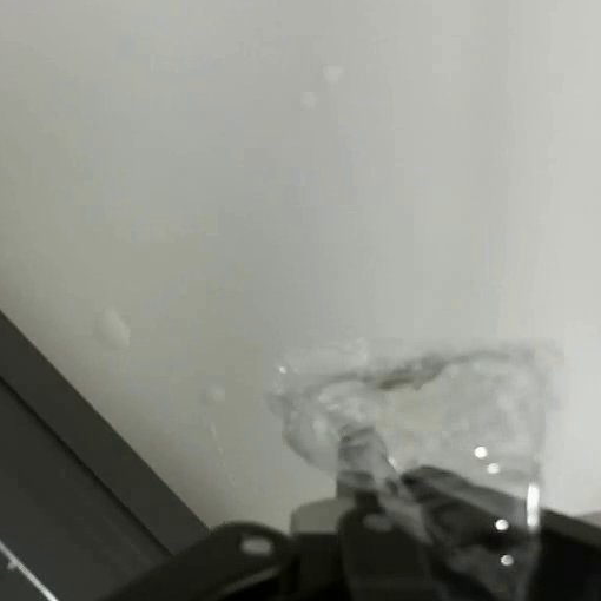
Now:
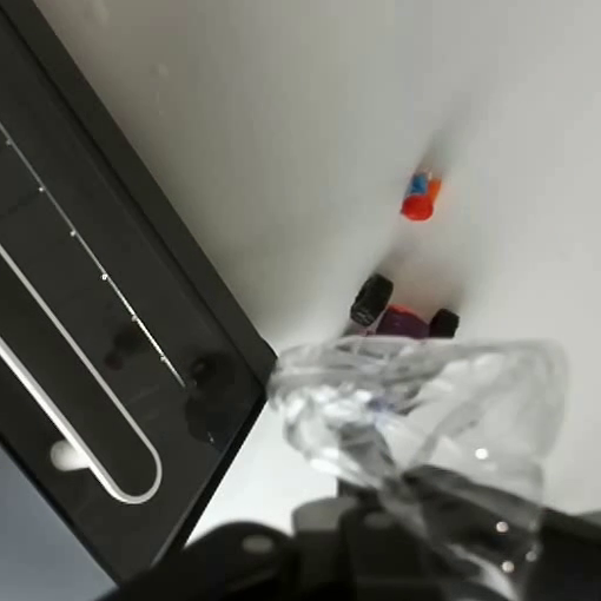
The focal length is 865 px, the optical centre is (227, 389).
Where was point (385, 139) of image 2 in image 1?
[564, 436]
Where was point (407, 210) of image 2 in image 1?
out of view
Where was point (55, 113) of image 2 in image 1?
[71, 486]
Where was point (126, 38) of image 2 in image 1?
[153, 347]
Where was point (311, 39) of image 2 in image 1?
[432, 314]
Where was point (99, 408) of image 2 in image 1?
out of view
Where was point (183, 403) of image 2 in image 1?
out of view
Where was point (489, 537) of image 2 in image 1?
on the gripper
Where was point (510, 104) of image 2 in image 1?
out of view
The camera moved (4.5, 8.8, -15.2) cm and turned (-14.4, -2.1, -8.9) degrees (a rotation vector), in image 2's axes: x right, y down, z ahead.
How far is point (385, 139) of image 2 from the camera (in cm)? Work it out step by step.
Match in image 1: (564, 436)
Lens distortion: small
With the camera's turn undone = (564, 436) rotated by (14.4, 2.1, 8.9) degrees = (610, 272)
Disparity in x = 610 - 385 = 225 px
Pixels from centre = 610 - 227 = 383 px
Depth = (focal length × move right - pixels from centre × move ahead) / disparity = (865 × 4.5 - 383 × (-15.2)) / 225 = (3892.5 - (-5821.6)) / 225 = 9714.1 / 225 = 43.2 cm
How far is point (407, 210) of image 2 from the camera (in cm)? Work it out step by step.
Match in image 1: out of view, so can't triangulate
Estimated depth ≈ 43.7 cm
